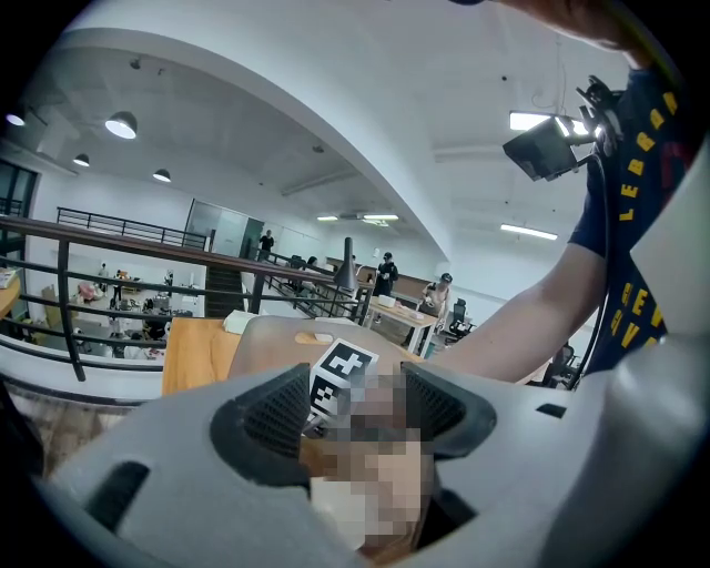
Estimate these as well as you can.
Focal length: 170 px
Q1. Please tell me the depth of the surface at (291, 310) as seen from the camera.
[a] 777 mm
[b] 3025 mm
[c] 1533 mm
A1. b

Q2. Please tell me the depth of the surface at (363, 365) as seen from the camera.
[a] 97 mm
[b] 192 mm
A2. b

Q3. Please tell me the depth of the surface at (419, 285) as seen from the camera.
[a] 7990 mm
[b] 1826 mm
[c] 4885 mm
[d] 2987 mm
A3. c

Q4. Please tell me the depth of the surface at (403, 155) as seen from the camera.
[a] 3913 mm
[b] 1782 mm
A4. b

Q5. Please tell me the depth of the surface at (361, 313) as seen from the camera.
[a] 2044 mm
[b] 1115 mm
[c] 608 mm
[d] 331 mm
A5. a

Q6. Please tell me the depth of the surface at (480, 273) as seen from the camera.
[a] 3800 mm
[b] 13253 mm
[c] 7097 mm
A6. a

